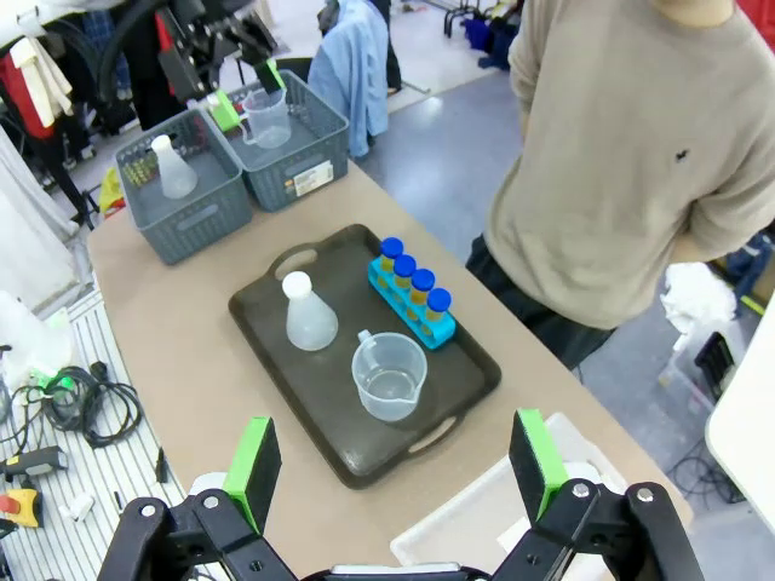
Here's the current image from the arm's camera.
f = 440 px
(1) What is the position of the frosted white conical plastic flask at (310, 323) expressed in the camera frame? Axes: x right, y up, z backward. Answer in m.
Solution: (-0.115, -0.038, -0.643)
